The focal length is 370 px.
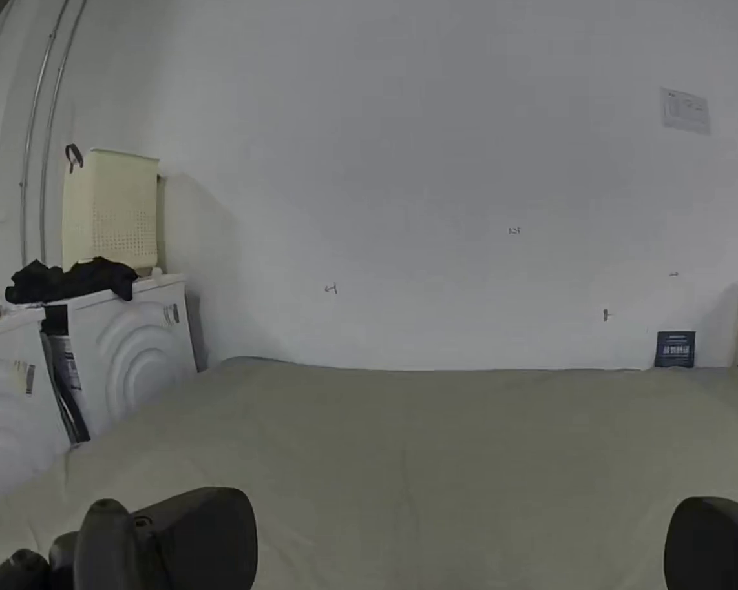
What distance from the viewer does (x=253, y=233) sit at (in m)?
1.391

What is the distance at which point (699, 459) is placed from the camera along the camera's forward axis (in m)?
0.457

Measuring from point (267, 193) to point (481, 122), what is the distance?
81.0 cm

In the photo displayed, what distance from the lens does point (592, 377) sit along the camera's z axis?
96.2 cm

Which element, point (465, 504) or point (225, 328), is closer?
point (465, 504)

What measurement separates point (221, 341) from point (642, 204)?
170.1cm

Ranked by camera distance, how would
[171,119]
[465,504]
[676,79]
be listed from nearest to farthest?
1. [465,504]
2. [676,79]
3. [171,119]

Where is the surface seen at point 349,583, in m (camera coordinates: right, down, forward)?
(-0.050, 0.365, 0.380)

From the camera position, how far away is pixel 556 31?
0.983 meters

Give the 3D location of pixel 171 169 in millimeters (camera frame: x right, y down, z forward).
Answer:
(-904, -555, 1469)

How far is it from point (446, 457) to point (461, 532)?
20.6 centimetres

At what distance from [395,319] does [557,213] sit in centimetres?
66.3

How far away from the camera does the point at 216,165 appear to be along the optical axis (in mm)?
1403

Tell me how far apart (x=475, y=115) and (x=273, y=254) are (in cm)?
87.4

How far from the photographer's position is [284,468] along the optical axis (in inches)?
25.91

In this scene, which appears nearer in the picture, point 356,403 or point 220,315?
point 356,403

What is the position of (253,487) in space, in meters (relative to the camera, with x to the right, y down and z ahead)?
(-0.229, 0.337, 0.599)

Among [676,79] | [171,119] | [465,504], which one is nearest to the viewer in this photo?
[465,504]

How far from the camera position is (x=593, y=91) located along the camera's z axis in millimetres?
984

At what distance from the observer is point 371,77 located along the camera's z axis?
3.899 ft

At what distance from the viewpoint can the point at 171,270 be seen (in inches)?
60.25

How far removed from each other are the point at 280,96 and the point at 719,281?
5.963 feet
